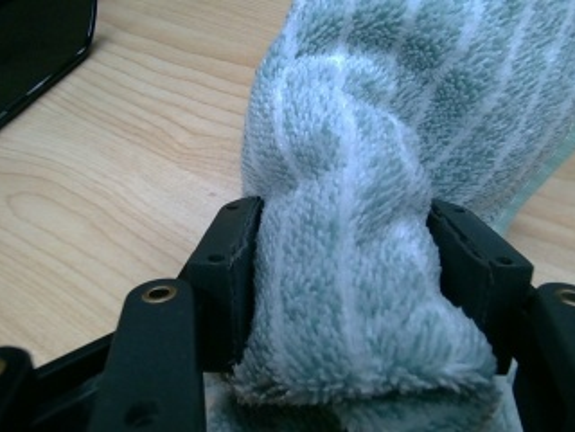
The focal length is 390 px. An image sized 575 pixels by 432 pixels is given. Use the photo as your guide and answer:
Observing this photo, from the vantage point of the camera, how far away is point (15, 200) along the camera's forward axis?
16.0 centimetres

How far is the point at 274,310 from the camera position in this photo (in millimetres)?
76

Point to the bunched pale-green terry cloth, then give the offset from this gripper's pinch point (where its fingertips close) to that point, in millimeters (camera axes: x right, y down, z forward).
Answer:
(394, 162), offset (7, -17, -34)

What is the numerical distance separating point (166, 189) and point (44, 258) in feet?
0.161

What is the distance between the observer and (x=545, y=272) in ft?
0.428

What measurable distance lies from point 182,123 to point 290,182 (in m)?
0.112

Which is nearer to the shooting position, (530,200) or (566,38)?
(566,38)

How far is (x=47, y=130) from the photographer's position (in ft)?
0.598

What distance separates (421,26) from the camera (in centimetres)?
8.2

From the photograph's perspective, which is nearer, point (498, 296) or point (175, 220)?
point (498, 296)

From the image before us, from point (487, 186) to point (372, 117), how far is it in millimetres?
41

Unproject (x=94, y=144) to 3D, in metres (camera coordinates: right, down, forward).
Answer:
(-0.084, -0.031, 0.176)

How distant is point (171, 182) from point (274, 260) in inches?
3.76

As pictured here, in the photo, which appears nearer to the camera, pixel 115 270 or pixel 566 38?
pixel 566 38

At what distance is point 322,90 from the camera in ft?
0.275

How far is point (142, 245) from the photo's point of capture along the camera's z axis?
5.72 inches

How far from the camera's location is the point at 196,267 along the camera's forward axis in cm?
7.2

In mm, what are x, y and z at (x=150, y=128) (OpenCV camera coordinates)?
(-62, -39, 180)
